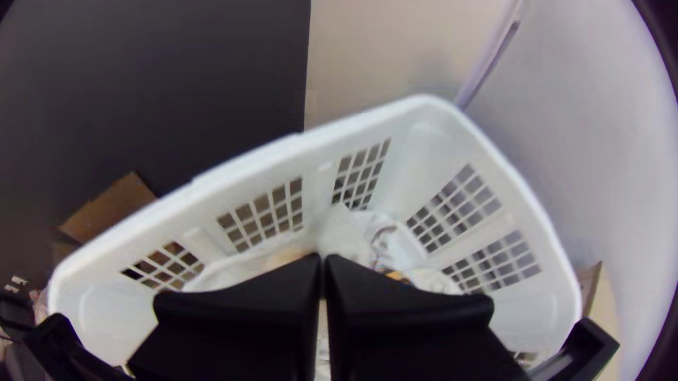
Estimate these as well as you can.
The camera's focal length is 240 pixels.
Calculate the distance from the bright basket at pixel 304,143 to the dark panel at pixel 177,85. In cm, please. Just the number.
60.0
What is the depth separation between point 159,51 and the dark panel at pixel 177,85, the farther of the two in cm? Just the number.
13.0
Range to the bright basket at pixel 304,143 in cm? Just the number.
22.5
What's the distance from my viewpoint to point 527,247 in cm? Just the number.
24.3
